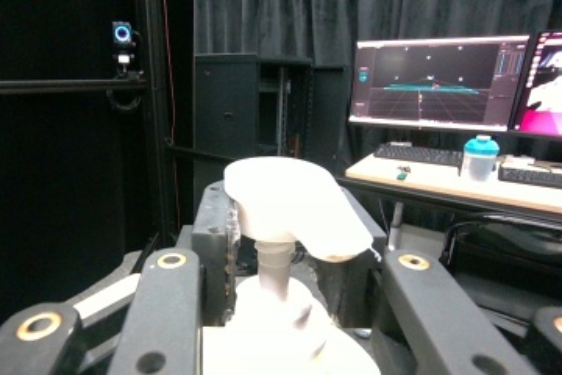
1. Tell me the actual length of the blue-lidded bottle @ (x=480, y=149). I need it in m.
0.135 meters
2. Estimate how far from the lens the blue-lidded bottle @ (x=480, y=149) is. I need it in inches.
39.9 inches
